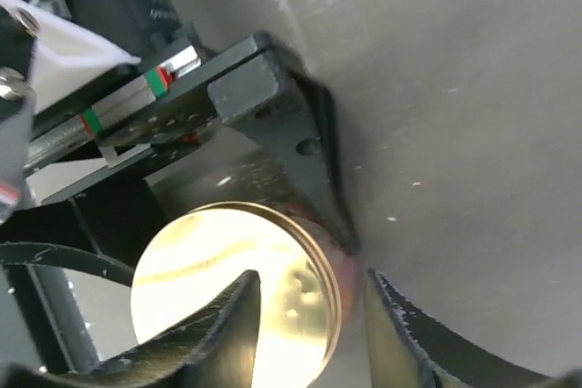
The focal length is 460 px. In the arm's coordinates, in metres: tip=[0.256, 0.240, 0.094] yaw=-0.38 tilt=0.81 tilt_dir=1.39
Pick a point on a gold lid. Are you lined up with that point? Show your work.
Gold lid: pixel (222, 239)
Where the gripper would land if lowered vertically: (320, 273)
Offset right in the picture ≈ -0.038 m
Offset up in the picture ≈ 0.011 m
Picture right, in the arm's axes = (cos(yaw), sin(yaw)) = (cos(-0.38), sin(-0.38)) = (0.929, -0.371)
Picture up, in the arm's axes = (-sin(yaw), cos(yaw)) = (0.371, 0.929)
Move = offset right · picture right + offset up · picture up = -0.038 · (0.929, -0.371) + 0.011 · (0.371, 0.929) = (-0.031, 0.024) m
Target = tip + move = (0.256, 0.240) + (-0.031, 0.024) = (0.225, 0.264) m
Distance to move = √((-0.031)² + 0.024²) = 0.039 m
Lined up (within 0.02 m)? 0.039 ≥ 0.02, so no
